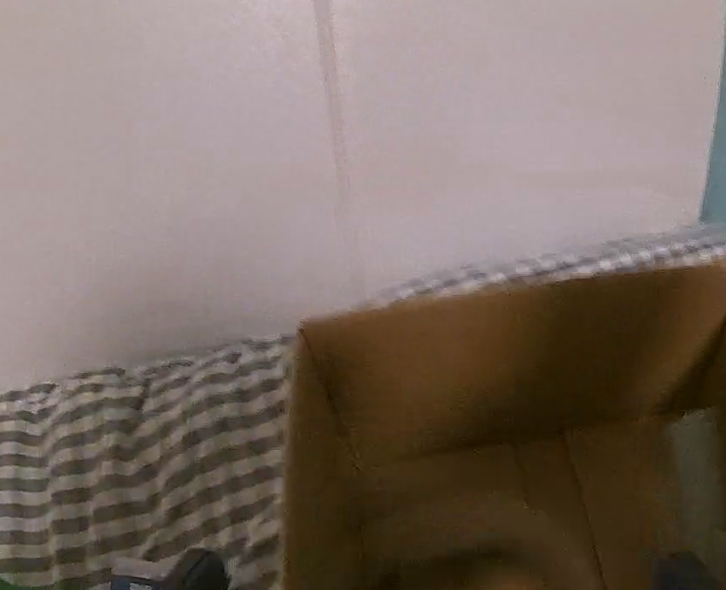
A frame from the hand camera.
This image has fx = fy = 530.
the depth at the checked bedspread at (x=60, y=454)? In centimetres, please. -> The camera is 29.4 cm from the checked bedspread at (x=60, y=454).
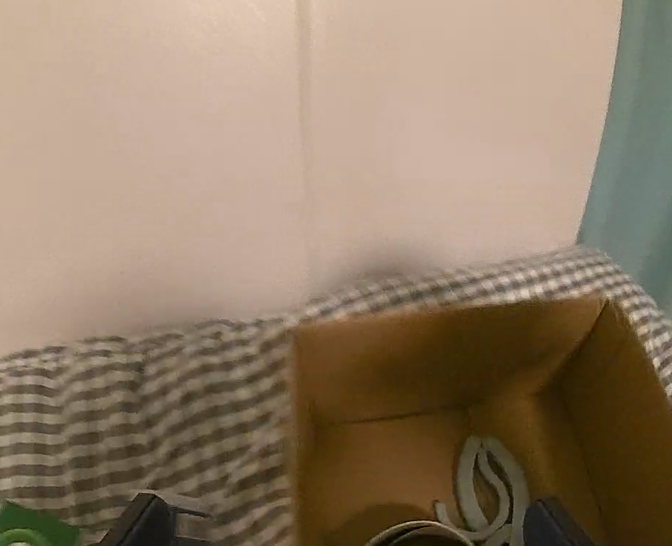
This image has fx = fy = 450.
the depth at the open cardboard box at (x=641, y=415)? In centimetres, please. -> The camera is 21.9 cm from the open cardboard box at (x=641, y=415).
